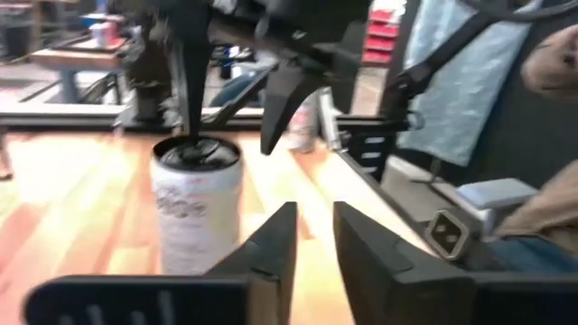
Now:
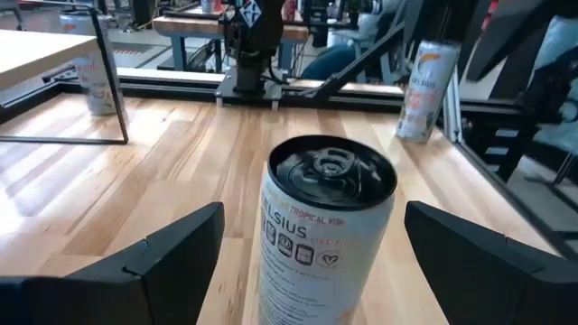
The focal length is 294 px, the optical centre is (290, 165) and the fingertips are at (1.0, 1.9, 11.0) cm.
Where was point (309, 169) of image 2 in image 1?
[184, 153]
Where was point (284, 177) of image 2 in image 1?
[166, 161]
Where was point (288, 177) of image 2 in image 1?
[169, 160]
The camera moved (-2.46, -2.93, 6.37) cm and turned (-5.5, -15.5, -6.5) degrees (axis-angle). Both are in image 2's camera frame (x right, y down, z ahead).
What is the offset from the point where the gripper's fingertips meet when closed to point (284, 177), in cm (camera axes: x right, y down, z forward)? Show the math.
Same point in image 1: (166, 161)
Lens distortion: small
With the camera's turn undone = (166, 161) rotated by (5.5, 15.5, 6.5) degrees = (254, 125)
Disparity in y = 125 - 177 = -52 px
Pixels from centre = 125 - 165 = -40 px
Depth = (focal length * move down - pixels from centre * move ahead) / disparity = (294 * (-2.93) - (-40) * 6.37) / (-52) = (-861.42 - (-254.8)) / (-52) = -606.62 / (-52) = 11.7 cm
Right of the camera = (x - centre x) * depth / focal length = (284 - 290) * 11.7 / 294 = -0.2 cm
Down from the camera = (y - centre y) * depth / focal length = (177 - 165) * 11.7 / 294 = 0.5 cm
Offset = (right, down, depth) - fingertips = (-0.2, 0.5, 11.7) - (1.0, 1.9, 11.0) = (-1.2, -1.4, 0.7) cm
Between the fingers? maybe
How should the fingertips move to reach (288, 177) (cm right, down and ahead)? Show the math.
Same point in image 1: (169, 160)
Lens distortion: small
With the camera's turn undone = (169, 160) rotated by (5.5, 15.5, 6.5) degrees = (257, 124)
Disparity in y = 124 - 177 = -53 px
Pixels from centre = 124 - 165 = -41 px
Depth = (focal length * move down - pixels from centre * move ahead) / disparity = (294 * (-2.93) - (-41) * 6.37) / (-53) = (-861.42 - (-261.17)) / (-53) = -600.25 / (-53) = 11.3 cm
Right of the camera = (x - centre x) * depth / focal length = (288 - 290) * 11.3 / 294 = -0.1 cm
Down from the camera = (y - centre y) * depth / focal length = (177 - 165) * 11.3 / 294 = 0.5 cm
Offset = (right, down, depth) - fingertips = (-0.1, 0.5, 11.3) - (1.0, 1.9, 11.0) = (-1.1, -1.4, 0.3) cm
Between the fingers? maybe
